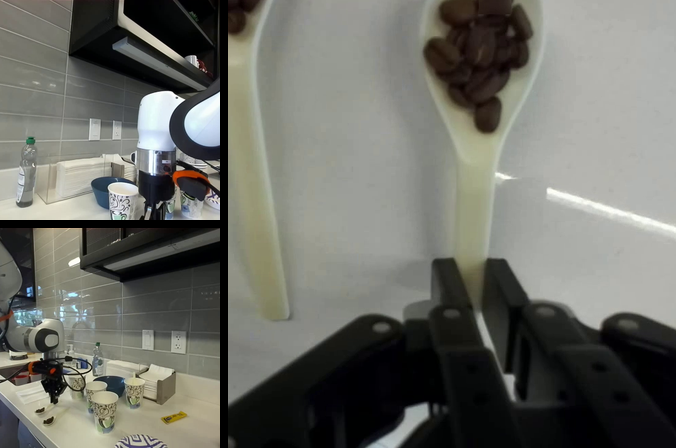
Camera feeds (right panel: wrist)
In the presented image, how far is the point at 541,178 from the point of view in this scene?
179mm

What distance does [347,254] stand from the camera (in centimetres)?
17.7

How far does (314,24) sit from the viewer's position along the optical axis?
0.151m

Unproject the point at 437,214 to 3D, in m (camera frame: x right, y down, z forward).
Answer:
(-0.006, -0.003, 0.177)

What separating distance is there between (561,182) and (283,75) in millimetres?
100

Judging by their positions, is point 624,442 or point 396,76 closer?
point 624,442

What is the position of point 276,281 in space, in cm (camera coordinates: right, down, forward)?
(-6.3, 2.1, 17.4)

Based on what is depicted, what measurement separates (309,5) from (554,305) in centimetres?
11.3

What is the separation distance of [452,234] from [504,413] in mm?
99

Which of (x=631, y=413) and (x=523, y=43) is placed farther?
(x=523, y=43)

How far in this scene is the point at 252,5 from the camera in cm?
13.8

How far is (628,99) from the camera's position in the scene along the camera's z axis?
0.174 meters

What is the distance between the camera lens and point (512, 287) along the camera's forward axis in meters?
0.149

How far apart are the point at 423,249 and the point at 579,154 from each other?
63mm

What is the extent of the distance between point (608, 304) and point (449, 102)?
10.0cm

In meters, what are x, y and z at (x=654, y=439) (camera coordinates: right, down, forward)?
(0.031, 0.033, 0.081)

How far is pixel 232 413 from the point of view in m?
0.086

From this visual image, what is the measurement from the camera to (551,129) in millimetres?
174

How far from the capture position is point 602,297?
198 mm

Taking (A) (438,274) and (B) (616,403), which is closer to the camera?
(B) (616,403)

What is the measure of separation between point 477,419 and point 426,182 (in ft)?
0.333

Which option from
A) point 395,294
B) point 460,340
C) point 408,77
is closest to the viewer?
point 460,340

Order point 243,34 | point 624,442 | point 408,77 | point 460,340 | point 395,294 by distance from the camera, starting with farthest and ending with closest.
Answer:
1. point 395,294
2. point 408,77
3. point 243,34
4. point 460,340
5. point 624,442
